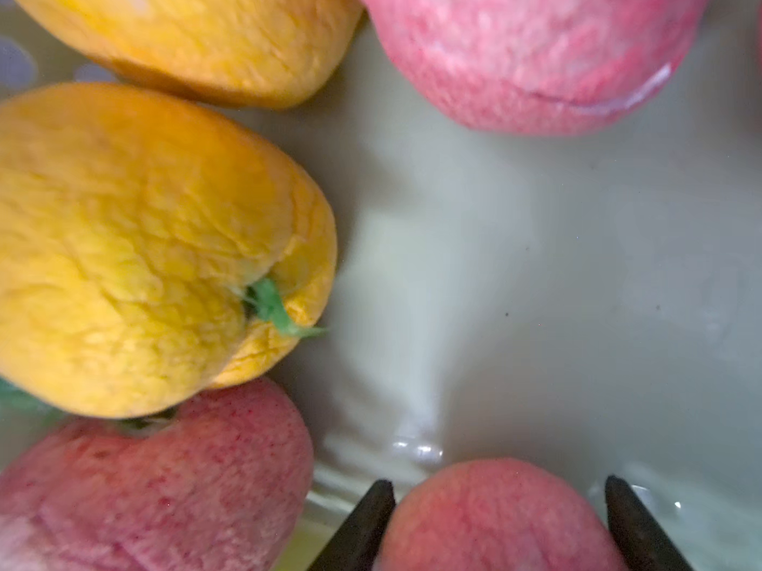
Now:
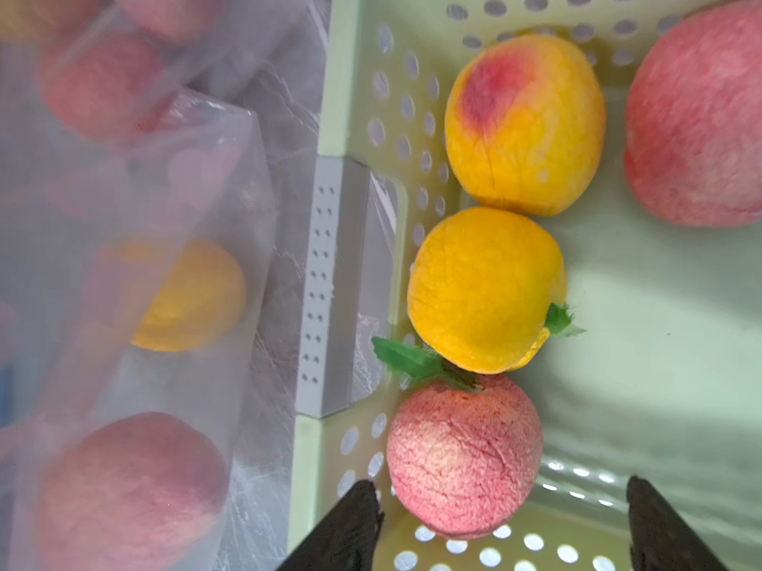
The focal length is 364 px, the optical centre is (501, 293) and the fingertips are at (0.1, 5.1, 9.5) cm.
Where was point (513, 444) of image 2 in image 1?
[183, 535]
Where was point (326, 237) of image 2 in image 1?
out of view
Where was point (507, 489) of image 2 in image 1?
out of view
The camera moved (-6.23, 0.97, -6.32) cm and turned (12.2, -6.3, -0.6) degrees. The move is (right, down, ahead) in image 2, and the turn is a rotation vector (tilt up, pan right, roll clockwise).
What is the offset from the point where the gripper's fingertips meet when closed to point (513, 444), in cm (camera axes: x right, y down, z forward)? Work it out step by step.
Match in image 1: (183, 535)
Lens distortion: small
With the camera's turn undone = (183, 535) rotated by (-12.2, 6.3, 0.6) degrees = (197, 631)
Parallax in x = 197 - 513 = -316 px
Pixels from centre = 197 - 501 = -304 px
Depth = (focal length × move right - pixels from centre × move ahead) / parallax = (364 × (-6.23) - (-304) × (-6.32)) / (-316) = (-2267.72 - 1921.28) / (-316) = -4189 / (-316) = 13.3 cm
Right of the camera ≈ 0.4 cm
Down from the camera ≈ 5.1 cm
From the fingertips = (right, down, depth) - fingertips = (0.4, 5.1, 13.3) - (0.1, 5.1, 9.5) = (0.3, 0.0, 3.8) cm
Between the fingers? no
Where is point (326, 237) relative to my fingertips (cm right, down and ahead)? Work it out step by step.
Match in image 1: out of view, so can't triangulate
Depth by eye ≈ 11.7 cm
Right of the camera = (x - centre x) × depth / focal length = (326 - 501) × 11.7 / 364 = -5.6 cm
Down from the camera = (y - centre y) × depth / focal length = (237 - 293) × 11.7 / 364 = -1.8 cm
From the fingertips = (right, down, depth) - fingertips = (-5.6, -1.8, 11.7) - (0.1, 5.1, 9.5) = (-5.7, -6.9, 2.2) cm
Between the fingers? no
